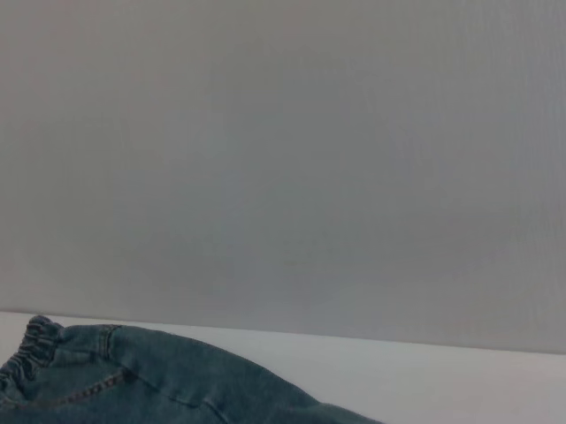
which farther pixel x=414, y=185 vs pixel x=485, y=79:
pixel x=414, y=185
camera range to pixel x=233, y=38 (meters):
0.339
pixel x=463, y=261 depth (meters):
0.348
closer to viewer pixel x=3, y=352 vs pixel x=398, y=391:
pixel x=398, y=391
pixel x=378, y=284 distance to camera (meters):
0.389
